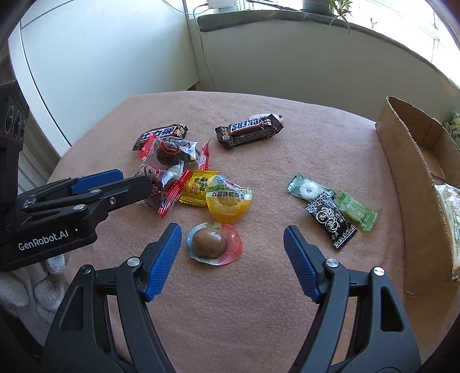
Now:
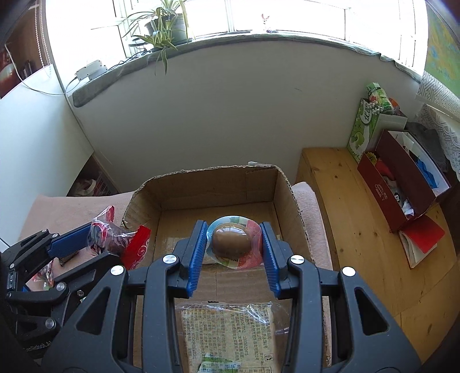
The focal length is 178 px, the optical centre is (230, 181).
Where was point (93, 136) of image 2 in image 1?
[207, 65]
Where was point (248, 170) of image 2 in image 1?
[433, 122]
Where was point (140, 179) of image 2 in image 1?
hidden
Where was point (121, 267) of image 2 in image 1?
on the gripper
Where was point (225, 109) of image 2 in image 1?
[356, 85]
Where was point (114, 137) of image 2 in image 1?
[234, 72]
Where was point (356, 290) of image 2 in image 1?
on the gripper
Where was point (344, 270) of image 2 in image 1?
on the gripper
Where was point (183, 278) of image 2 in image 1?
on the gripper
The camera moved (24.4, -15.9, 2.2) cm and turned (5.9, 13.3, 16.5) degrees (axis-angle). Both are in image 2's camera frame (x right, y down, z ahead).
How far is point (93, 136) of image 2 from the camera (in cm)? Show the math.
Same point in image 1: (207, 65)
Lens distortion: too large to triangulate
Estimated depth ≈ 60.2 cm
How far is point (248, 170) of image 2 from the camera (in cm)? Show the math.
Same point in image 1: (433, 122)
Lens distortion: too large to triangulate
Estimated depth ≈ 19.0 cm
